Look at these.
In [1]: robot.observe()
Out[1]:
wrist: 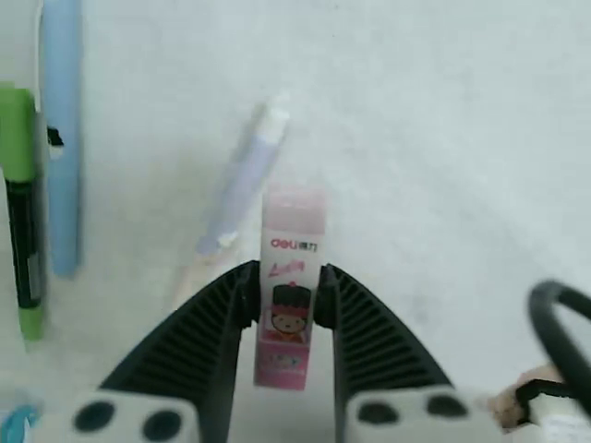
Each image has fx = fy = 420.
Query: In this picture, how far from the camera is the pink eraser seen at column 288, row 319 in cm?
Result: 13.0
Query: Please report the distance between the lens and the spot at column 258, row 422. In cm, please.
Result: 27.2
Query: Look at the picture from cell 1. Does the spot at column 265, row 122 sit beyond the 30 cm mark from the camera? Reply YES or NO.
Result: NO
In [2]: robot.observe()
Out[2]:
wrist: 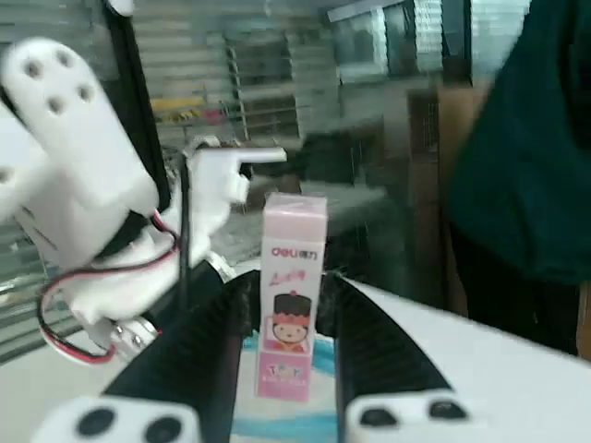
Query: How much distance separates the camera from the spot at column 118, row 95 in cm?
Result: 65.2
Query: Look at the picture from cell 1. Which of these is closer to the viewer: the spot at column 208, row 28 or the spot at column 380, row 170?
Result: spot at column 208, row 28
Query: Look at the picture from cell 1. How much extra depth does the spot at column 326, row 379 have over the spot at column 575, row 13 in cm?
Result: 8.5
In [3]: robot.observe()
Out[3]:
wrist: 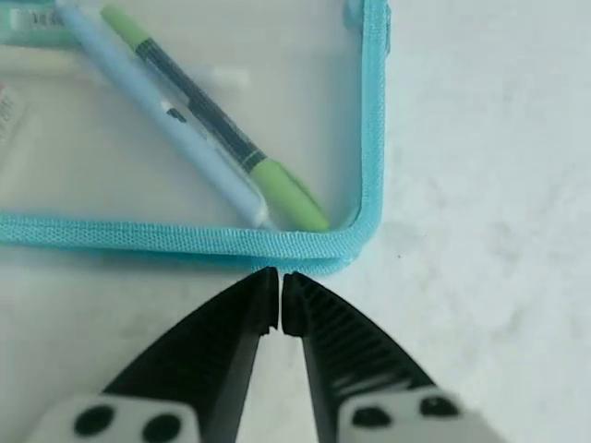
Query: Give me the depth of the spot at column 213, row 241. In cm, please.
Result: 15.7
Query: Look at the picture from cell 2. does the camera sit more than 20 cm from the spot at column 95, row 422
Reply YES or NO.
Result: NO
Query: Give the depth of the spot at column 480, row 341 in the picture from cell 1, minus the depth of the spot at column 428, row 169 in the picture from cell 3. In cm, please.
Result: 3.8
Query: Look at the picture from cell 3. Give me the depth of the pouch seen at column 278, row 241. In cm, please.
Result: 15.8
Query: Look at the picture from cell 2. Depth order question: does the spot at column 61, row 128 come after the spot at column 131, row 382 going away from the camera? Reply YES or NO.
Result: YES
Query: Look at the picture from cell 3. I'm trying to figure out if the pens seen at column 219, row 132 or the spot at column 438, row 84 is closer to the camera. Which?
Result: pens seen at column 219, row 132
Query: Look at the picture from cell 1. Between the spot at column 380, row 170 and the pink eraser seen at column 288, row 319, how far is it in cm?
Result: 9.7
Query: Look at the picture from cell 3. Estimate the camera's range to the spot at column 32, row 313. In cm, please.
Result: 17.2
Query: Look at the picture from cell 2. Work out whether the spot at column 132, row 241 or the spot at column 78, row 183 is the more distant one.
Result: spot at column 132, row 241
